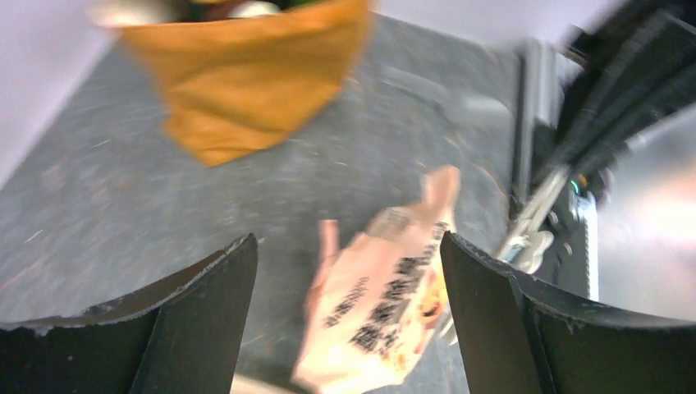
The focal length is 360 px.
How far is the spot at pixel (185, 51) from me, looking through this camera? 31.9 cm
Depth of the spot at pixel (233, 33) from the viewer? 31.9 cm
What distance is the spot at pixel (336, 357) from the camera at? 29.3 cm
So is the spot at pixel (39, 126) further from the camera than 24 cm, would you say? Write 1 for yes and 0 for no. 1
Which has the larger distance to the camera, the spot at pixel (434, 304) or the spot at pixel (509, 358)? the spot at pixel (434, 304)
How far into the scene is the spot at pixel (286, 247), counting from the camera? 49.4 cm
